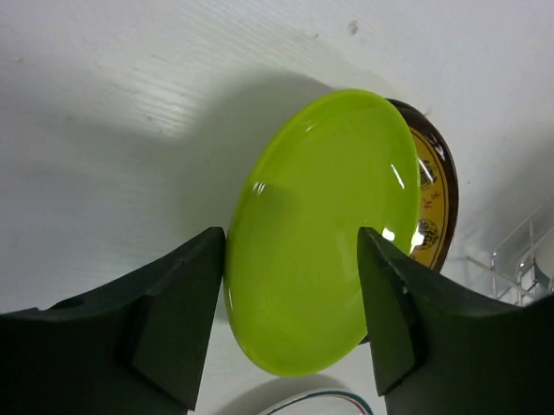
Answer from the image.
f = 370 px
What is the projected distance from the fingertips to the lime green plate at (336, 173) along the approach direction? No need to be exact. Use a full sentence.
In the pointing direction, the distance still to close between the jaws and the lime green plate is 0.04m.

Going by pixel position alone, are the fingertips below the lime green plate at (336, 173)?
Yes.

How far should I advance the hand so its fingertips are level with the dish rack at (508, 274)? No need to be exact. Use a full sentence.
Ignoring sideways offset, the dish rack is ahead of the fingertips along the approach axis by 0.10m.

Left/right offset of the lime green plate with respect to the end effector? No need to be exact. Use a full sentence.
With respect to the gripper tips, the lateral displacement of the lime green plate is 0.02m right.

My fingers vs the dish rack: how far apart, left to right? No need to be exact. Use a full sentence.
Laterally, the dish rack lies away from the gripper tips by 0.22m right.

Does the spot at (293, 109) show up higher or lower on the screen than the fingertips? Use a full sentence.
In the 2D image, the spot at (293, 109) appears higher than the fingertips.

